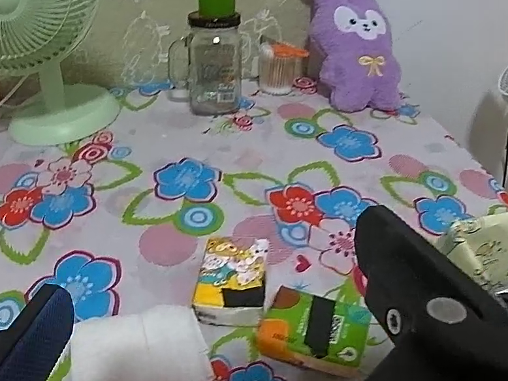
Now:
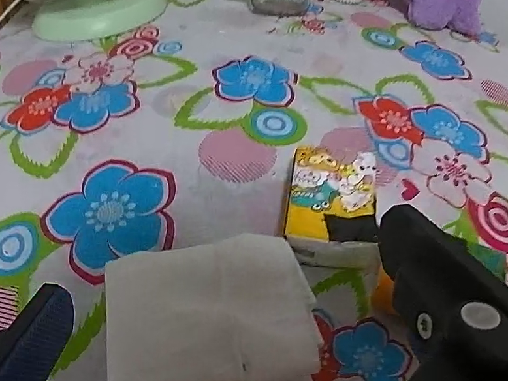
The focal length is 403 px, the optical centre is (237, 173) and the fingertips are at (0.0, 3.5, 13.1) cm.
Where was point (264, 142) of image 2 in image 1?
[189, 233]
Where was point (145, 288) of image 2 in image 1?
[99, 339]
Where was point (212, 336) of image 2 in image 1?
[142, 370]
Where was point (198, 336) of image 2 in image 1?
[133, 370]
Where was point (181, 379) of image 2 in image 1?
out of view
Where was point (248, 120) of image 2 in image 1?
[178, 215]
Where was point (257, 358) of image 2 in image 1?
out of view
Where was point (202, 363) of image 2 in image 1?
out of view
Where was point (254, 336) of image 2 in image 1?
[166, 371]
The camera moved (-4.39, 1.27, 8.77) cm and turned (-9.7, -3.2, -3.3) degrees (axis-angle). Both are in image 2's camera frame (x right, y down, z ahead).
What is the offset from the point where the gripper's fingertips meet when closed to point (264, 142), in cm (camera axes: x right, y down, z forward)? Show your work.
In image 1: (189, 233)
Lens distortion: small
Without the rotation = (189, 233) rotated by (9.7, 3.2, 3.3) degrees = (211, 162)
Shift in x = 211 - 264 = -53 px
Pixels from centre = 211 - 237 = -26 px
Depth = (focal length × move right - pixels from centre × move ahead) / shift = (403 × (-4.39) - (-26) × 8.77) / (-53) = (-1769.17 - (-228.02)) / (-53) = -1541.15 / (-53) = 29.1 cm
Right of the camera = (x - centre x) × depth / focal length = (264 - 237) × 29.1 / 403 = 1.9 cm
Down from the camera = (y - centre y) × depth / focal length = (142 - 173) × 29.1 / 403 = -2.2 cm
From the fingertips = (right, down, depth) - fingertips = (1.9, -2.2, 29.1) - (0.0, 3.5, 13.1) = (1.9, -5.7, 16.0) cm
If I closed now, would that point be between the fingertips? no
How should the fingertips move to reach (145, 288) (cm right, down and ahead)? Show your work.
In image 1: (99, 339)
Lens distortion: too large to triangulate
Depth by eye ≈ 17.0 cm
Right of the camera ≈ -4.1 cm
Down from the camera ≈ 5.0 cm
From the fingertips = (right, down, depth) - fingertips = (-4.1, 5.0, 17.0) - (0.0, 3.5, 13.1) = (-4.1, 1.5, 3.9) cm
If I closed now, would that point be between the fingertips? no
